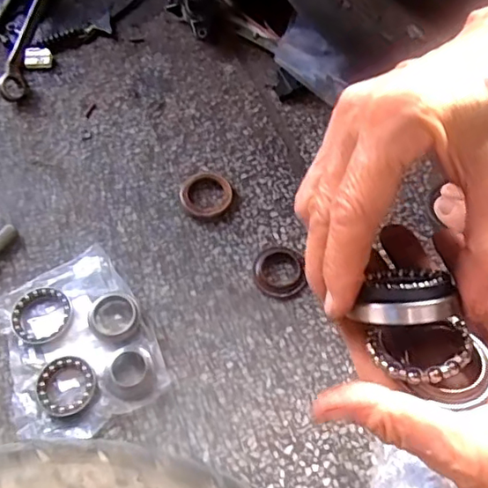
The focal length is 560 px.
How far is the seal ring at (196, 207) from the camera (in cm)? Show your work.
Edge pixels: (179, 195), (234, 195)
Actual span ~ 4.9 cm
Span in the image = 234 - 179 = 55 px
Depth = focal length * actual span / span in the image = 560 * 4.9 / 55 = 49.9 cm
